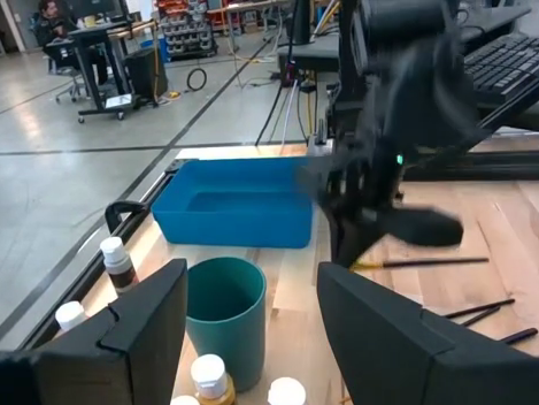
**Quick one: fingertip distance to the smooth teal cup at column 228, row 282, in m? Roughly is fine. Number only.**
0.27

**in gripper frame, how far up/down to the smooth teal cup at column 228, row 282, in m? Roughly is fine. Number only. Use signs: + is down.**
0.14

